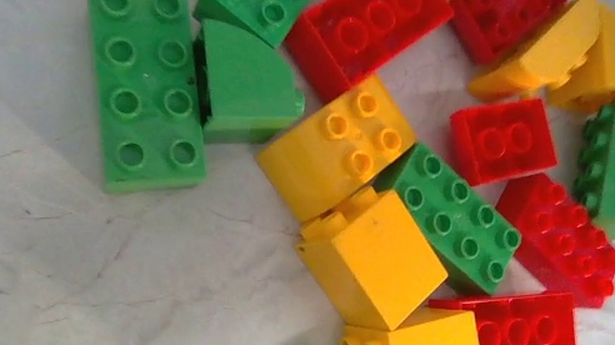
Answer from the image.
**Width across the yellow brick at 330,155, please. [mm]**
32 mm

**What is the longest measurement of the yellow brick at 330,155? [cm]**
5.8 cm

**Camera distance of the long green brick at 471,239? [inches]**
7.7 in

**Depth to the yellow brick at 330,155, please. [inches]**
7.0 in

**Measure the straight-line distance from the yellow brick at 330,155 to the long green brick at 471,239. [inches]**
2.7 in

